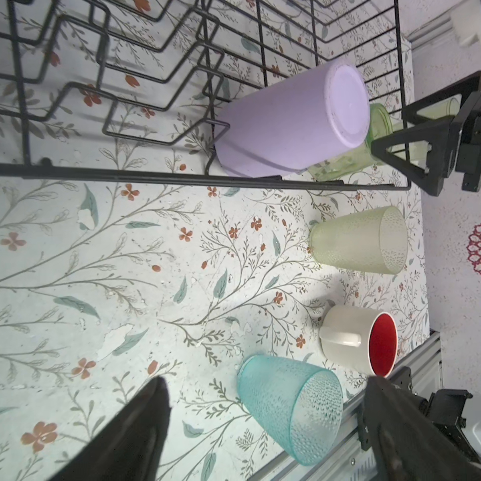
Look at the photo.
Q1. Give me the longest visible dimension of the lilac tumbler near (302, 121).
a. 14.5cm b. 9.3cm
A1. a. 14.5cm

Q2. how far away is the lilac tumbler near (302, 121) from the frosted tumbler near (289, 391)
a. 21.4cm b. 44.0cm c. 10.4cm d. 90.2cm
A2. a. 21.4cm

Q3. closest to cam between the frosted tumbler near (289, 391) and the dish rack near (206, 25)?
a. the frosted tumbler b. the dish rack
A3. a. the frosted tumbler

